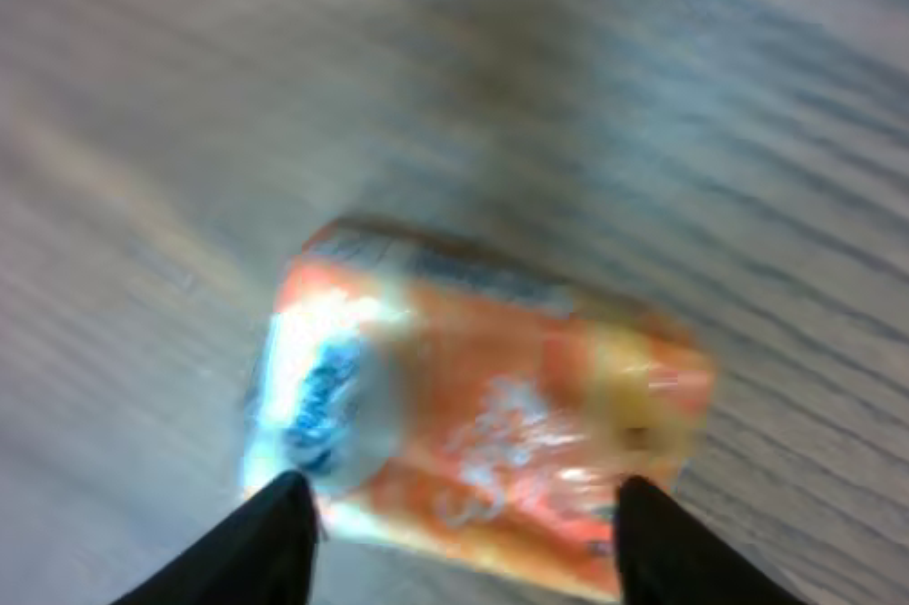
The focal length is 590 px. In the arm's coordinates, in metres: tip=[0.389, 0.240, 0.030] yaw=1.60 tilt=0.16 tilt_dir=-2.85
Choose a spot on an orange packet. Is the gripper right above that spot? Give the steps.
Orange packet: at (476, 427)
Going straight down, the gripper lands at: (471, 475)
Offset right in the picture ≈ 0.001 m
Offset up in the picture ≈ 0.009 m
Picture right, in the arm's axes = (cos(yaw), sin(yaw)) = (cos(1.60), sin(1.60)) = (-0.029, 1.000)
Picture up, in the arm's axes = (-sin(yaw), cos(yaw)) = (-1.000, -0.029)
Move = offset right · picture right + offset up · picture up = 0.001 · (-0.029, 1.000) + 0.009 · (-1.000, -0.029) = (-0.009, 0.001) m
New position = tip + move = (0.389, 0.240) + (-0.009, 0.001) = (0.380, 0.241) m
Length of the move = √((-0.009)² + 0.001²) = 0.009 m
Lined up (within 0.02 m)? 0.009 < 0.02, so yes
